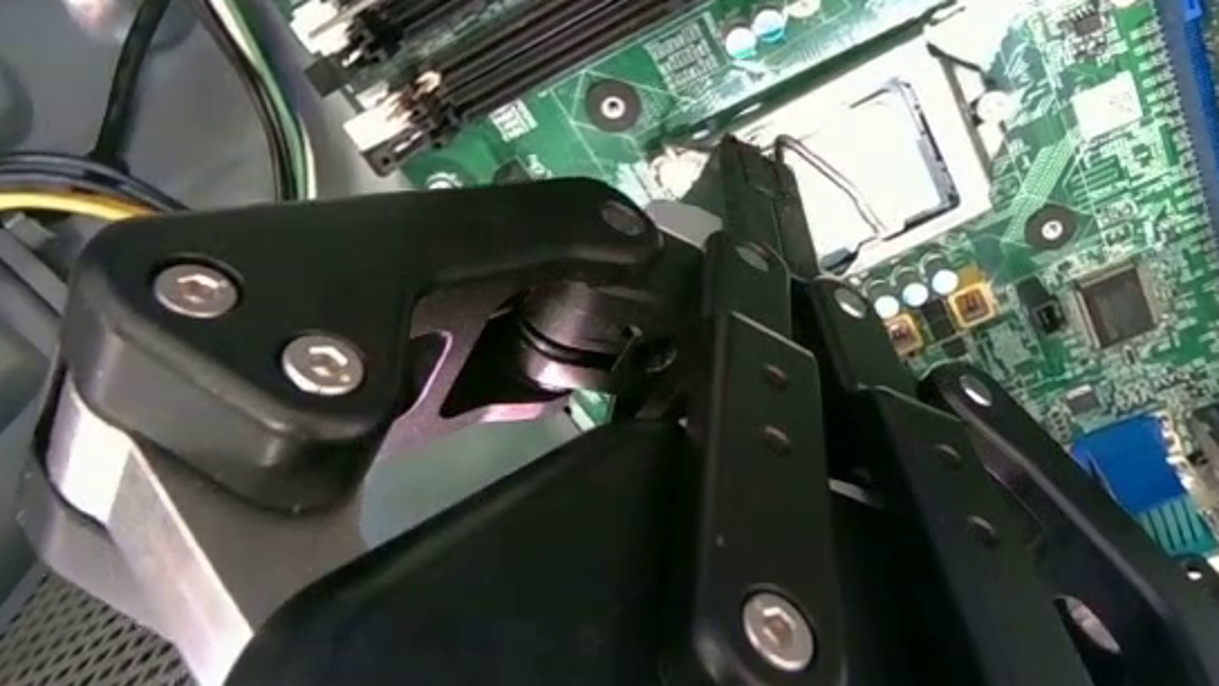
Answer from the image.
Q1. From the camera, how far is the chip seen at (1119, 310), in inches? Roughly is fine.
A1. 9

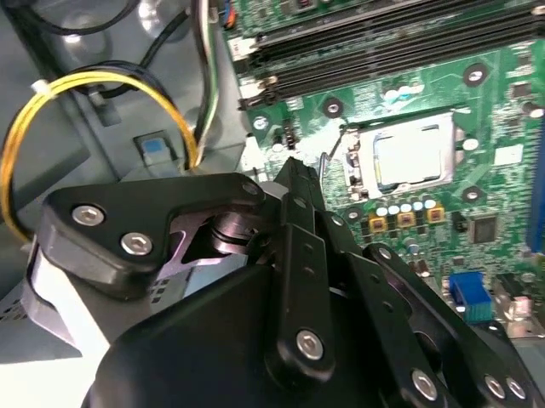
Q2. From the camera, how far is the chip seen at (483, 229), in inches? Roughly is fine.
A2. 9

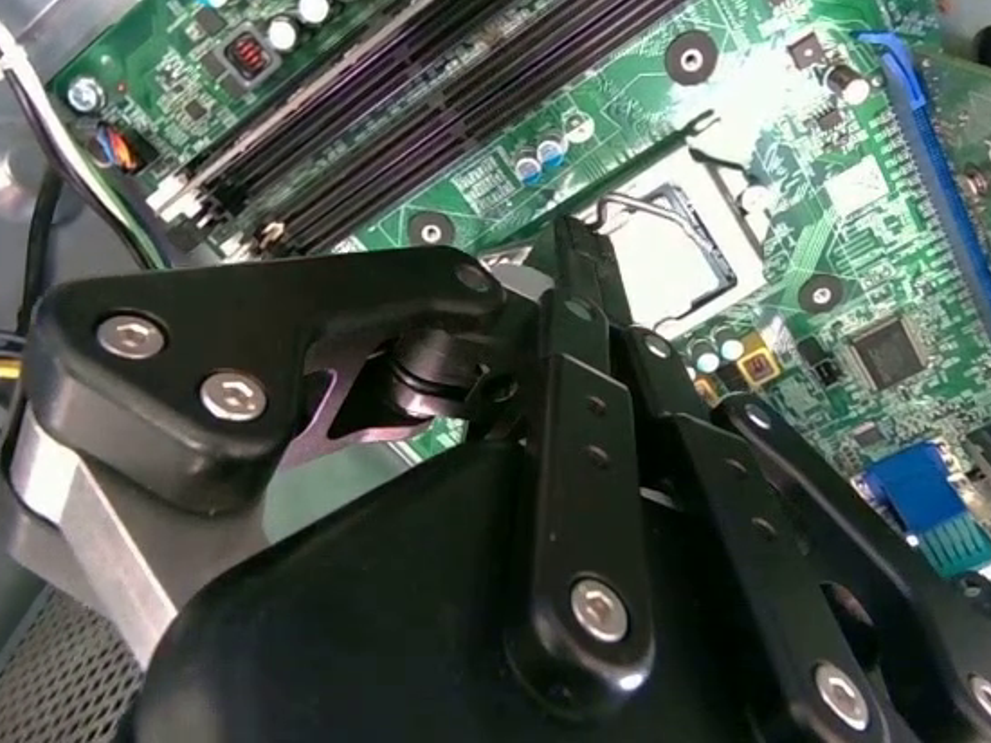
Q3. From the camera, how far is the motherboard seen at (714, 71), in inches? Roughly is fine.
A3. 6

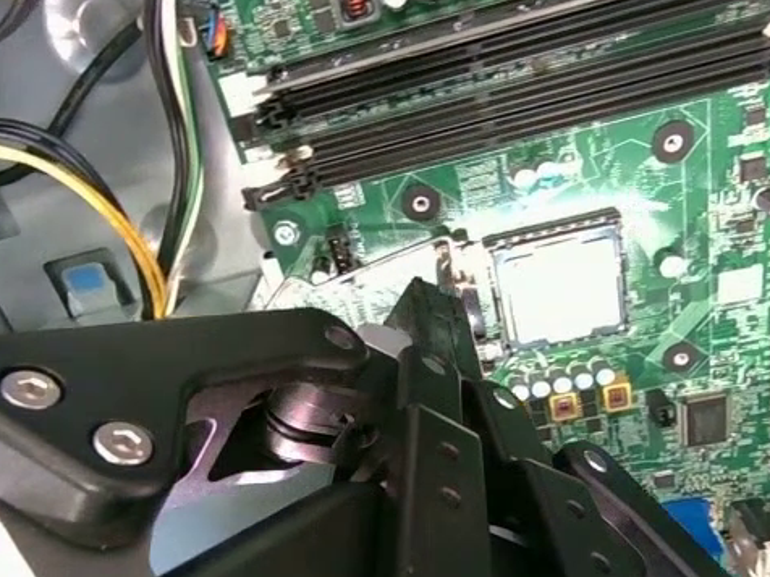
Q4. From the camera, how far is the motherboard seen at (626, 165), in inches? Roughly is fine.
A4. 7

